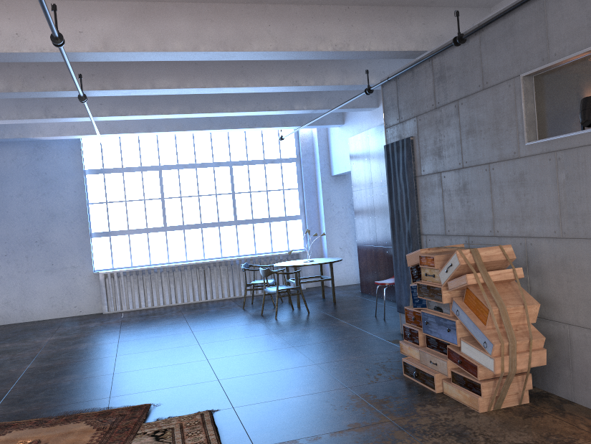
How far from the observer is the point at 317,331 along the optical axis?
9133mm

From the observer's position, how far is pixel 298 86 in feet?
29.0

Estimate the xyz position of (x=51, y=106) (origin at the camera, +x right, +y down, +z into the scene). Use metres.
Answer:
(-3.69, -1.75, 9.96)

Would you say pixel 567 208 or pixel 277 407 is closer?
pixel 567 208

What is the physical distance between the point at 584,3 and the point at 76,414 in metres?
5.60

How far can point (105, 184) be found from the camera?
538 inches

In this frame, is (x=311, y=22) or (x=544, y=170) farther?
(x=311, y=22)

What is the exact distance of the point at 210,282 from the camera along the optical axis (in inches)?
546

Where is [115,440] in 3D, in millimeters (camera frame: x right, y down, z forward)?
(-1425, 1740, 5131)

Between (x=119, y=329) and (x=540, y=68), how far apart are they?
836cm

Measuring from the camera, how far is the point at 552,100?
16.7 ft

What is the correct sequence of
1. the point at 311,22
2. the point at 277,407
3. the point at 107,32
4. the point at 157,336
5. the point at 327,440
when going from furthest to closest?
the point at 157,336 → the point at 311,22 → the point at 107,32 → the point at 277,407 → the point at 327,440

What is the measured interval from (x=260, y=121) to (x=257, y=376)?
273 inches

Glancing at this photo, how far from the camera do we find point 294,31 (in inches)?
273

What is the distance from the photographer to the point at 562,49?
4.77 m

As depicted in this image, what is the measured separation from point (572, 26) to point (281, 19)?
3.24 metres

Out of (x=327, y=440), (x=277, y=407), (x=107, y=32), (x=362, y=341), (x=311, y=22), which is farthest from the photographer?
(x=362, y=341)

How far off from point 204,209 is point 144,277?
1952 millimetres

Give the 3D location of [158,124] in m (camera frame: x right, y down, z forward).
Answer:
(-2.58, -1.84, 12.25)

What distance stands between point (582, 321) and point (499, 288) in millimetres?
686

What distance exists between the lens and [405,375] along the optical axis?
247 inches

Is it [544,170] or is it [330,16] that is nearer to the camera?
[544,170]

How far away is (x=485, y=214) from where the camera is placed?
6.06m
